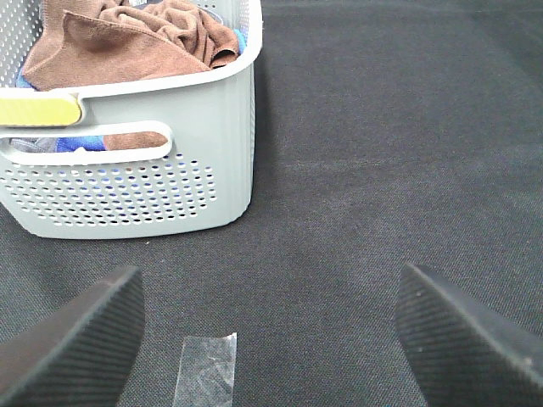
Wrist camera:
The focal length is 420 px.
Q: Which direction, up or down in its own view, must the hand go to point right at the towel located at [95, 41]?
A: up
Q: In 3D, how far are the fingertips from the basket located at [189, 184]? In centimeters, please. No need to be exact.
A: 24
Q: Along the approach axis only, how far from the fingertips to the grey cloth located at [400, 143]? In centimeters, please. No need to be exact.
A: 39
Q: How much farther forward along the gripper's axis is the towel located at [95, 41] than the fingertips? In centimeters, please. No need to be exact.
A: 39
